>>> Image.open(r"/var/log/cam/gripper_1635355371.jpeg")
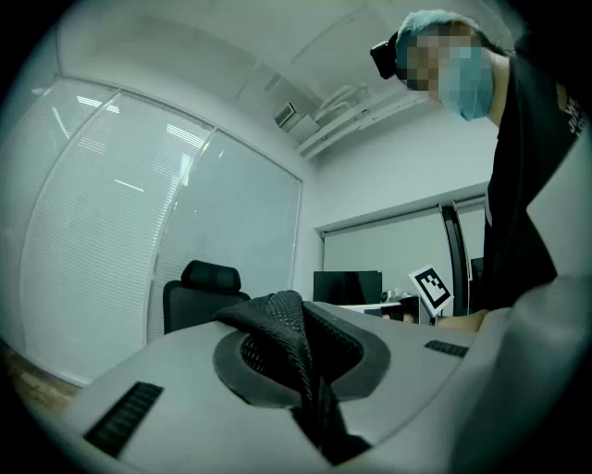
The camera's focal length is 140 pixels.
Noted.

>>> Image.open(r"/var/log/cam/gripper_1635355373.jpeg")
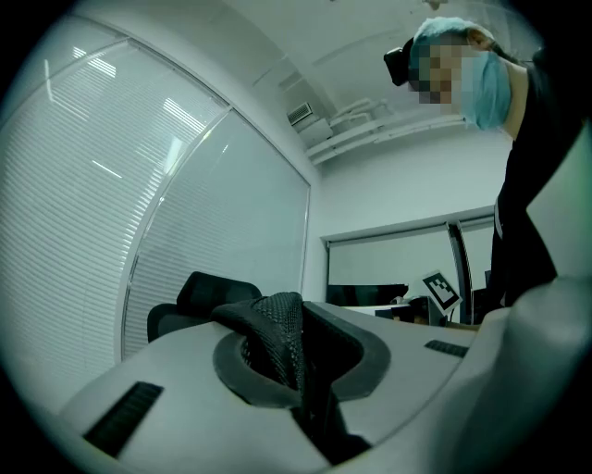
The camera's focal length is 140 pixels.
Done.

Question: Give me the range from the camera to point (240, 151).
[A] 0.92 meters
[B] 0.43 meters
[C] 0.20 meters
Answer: [A]

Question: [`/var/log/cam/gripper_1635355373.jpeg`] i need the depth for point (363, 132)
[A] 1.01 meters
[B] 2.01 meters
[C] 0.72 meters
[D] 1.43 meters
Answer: [D]

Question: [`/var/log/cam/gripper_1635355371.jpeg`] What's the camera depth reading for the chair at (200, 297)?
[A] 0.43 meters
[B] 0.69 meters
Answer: [B]

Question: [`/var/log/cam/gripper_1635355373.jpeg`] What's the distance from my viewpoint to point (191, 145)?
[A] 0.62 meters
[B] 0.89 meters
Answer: [A]

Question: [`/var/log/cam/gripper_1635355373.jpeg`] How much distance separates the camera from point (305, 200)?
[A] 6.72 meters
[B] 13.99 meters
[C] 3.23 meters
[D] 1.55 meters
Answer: [D]

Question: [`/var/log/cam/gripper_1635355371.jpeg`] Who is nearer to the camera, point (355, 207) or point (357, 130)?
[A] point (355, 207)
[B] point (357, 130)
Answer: [A]

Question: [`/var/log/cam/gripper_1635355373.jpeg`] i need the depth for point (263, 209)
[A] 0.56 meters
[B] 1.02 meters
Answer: [B]

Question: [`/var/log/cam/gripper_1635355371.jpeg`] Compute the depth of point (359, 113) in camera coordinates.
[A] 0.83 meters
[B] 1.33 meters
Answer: [B]

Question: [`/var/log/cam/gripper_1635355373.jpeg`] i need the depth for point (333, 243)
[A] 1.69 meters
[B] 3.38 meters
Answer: [A]

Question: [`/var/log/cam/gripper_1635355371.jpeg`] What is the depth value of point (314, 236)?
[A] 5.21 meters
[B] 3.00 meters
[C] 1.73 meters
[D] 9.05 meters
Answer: [C]

